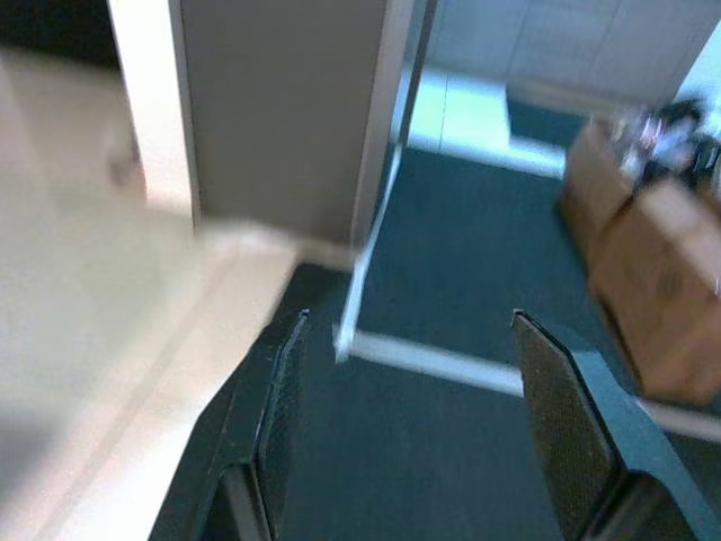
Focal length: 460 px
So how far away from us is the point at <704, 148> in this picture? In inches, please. Approximately 46.5 inches.
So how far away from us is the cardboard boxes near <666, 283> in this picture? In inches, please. Depth: 41.7 inches.
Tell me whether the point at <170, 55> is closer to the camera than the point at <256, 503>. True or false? false
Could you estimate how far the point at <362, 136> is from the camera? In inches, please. It's about 42.3 inches away.
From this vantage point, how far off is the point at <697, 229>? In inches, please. Around 40.4 inches.
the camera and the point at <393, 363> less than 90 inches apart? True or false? true
